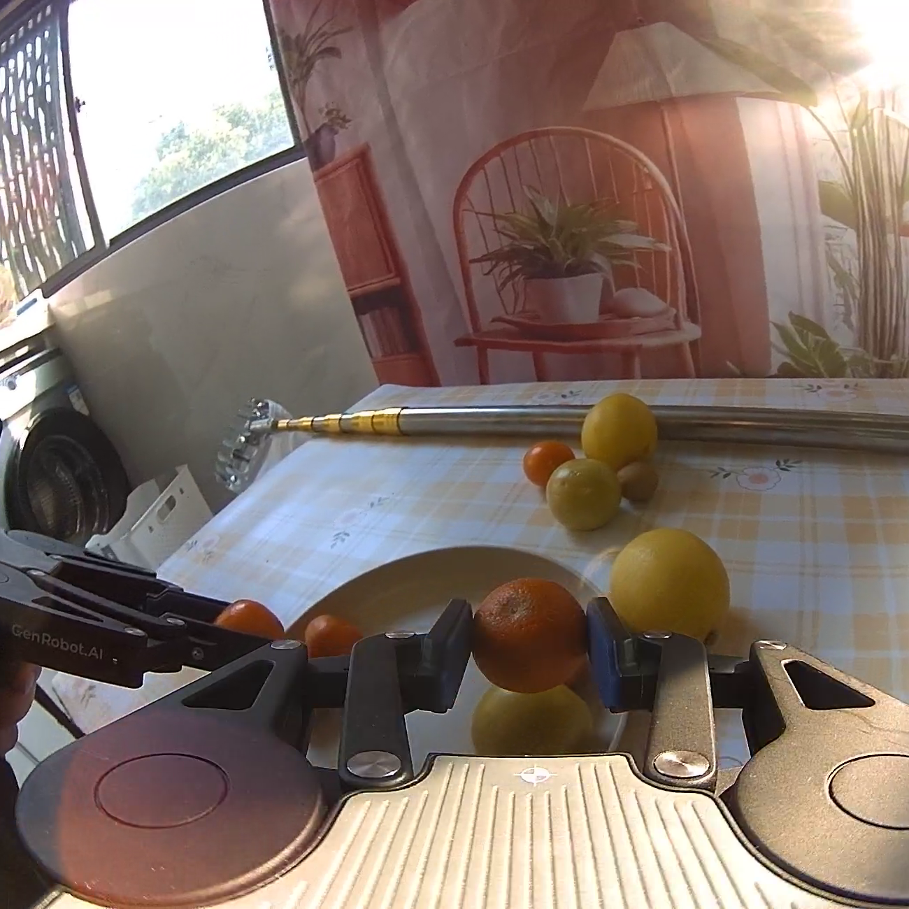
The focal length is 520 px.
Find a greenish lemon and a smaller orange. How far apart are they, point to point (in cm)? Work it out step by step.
Greenish lemon: pixel (531, 716), depth ≈ 17.9 cm
Smaller orange: pixel (531, 632), depth ≈ 12.9 cm
Difference in the image plane ≈ 4.7 cm
Depth difference = 17.9 − 12.9 = 5.0 cm
Straight-line distance = √(difference in the image plane² + depth difference²) = √(4.7² + 5.0²) = 6.9 cm
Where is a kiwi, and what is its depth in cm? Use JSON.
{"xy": [639, 480], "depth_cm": 34.3}
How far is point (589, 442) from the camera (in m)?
0.369
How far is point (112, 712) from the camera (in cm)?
26.7
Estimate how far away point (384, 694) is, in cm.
7.7
